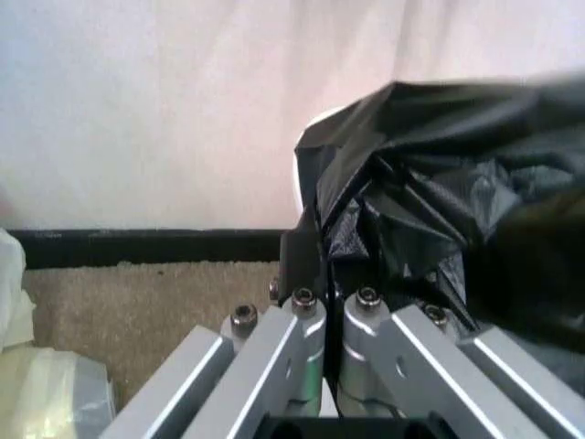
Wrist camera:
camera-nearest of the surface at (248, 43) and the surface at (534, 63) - The surface at (248, 43)
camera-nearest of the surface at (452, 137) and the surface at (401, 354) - The surface at (401, 354)
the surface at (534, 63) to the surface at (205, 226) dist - 54.7 centimetres
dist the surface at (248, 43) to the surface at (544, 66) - 46.2 centimetres
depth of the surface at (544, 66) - 46.2 centimetres
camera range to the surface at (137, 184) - 41.3 centimetres
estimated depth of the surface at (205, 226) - 47.1 centimetres
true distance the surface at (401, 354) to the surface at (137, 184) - 42.2 centimetres
